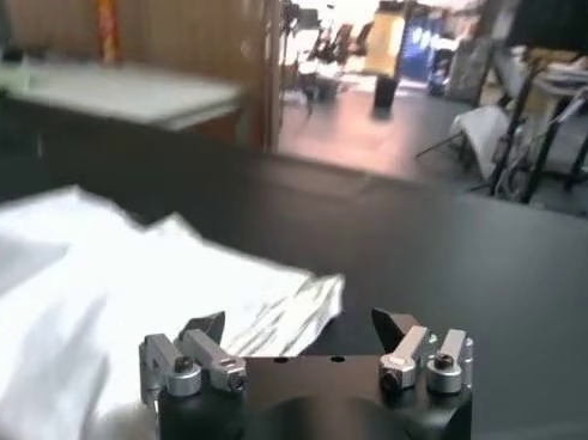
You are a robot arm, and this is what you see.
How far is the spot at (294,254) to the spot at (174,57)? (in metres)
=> 1.34
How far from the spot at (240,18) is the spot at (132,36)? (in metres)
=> 0.46
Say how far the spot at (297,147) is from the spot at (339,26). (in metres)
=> 3.37
